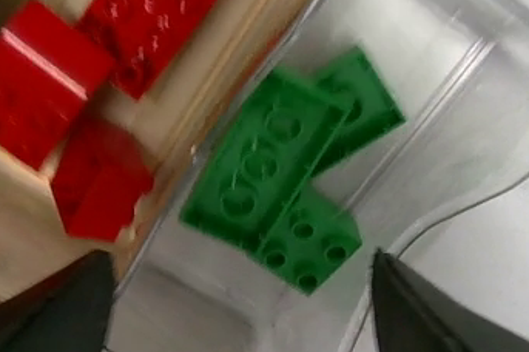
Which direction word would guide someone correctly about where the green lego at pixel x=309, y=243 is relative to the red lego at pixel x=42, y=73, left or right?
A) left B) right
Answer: B
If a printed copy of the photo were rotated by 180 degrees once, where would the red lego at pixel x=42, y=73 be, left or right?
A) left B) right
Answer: B
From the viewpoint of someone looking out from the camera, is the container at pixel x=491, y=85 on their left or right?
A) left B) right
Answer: B
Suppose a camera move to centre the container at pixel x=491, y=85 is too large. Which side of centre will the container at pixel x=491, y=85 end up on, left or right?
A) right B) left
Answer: B
